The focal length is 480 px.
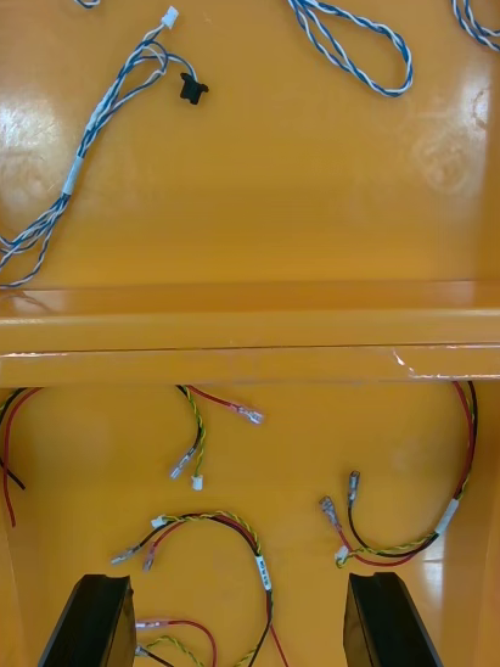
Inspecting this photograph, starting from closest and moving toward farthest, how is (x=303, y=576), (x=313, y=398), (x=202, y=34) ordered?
(x=202, y=34) < (x=313, y=398) < (x=303, y=576)

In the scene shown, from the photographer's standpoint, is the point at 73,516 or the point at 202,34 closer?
the point at 202,34

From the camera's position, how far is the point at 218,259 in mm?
256

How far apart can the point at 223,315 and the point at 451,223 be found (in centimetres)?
13.9

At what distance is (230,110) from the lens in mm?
240

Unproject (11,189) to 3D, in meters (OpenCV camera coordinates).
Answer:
(-0.122, -0.074, 0.246)

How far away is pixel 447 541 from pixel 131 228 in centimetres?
26.4

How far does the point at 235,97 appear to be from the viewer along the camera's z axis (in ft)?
0.785

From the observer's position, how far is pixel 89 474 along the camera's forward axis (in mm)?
280

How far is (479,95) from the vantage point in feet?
0.792

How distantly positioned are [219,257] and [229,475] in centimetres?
12.7

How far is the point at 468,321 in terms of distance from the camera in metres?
0.201

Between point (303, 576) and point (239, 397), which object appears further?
point (303, 576)

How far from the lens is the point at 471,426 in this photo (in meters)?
0.277

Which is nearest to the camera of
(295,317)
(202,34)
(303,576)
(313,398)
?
(295,317)

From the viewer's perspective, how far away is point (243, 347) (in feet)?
0.658

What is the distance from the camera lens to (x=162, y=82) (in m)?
0.237

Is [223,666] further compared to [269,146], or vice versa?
[223,666]

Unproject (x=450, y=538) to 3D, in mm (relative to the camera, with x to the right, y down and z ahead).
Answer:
(125, 128, 294)

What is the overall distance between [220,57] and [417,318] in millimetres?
155

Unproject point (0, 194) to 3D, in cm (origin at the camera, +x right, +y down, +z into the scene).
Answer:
(-12.8, -7.2, 24.6)

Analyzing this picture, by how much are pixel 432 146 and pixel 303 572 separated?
256 millimetres

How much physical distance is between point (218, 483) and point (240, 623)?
0.103m
